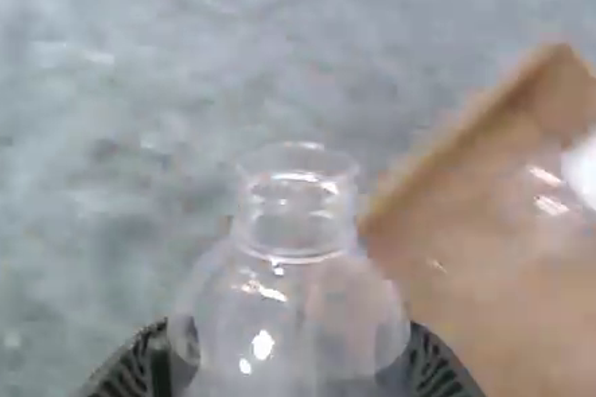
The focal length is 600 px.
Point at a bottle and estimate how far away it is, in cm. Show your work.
Pixel: (289, 330)
Edges: (173, 349), (405, 354)
Size in the image = sqrt((405 - 173)^2 + (354 - 349)^2) = 232 px
Physical size ≈ 4.6 cm
Depth = focal length * physical size / size in the image = 600 * 4.6 / 232 = 11.9 cm
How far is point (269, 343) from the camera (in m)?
0.121
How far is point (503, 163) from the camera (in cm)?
33.6
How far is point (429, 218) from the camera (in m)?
0.319
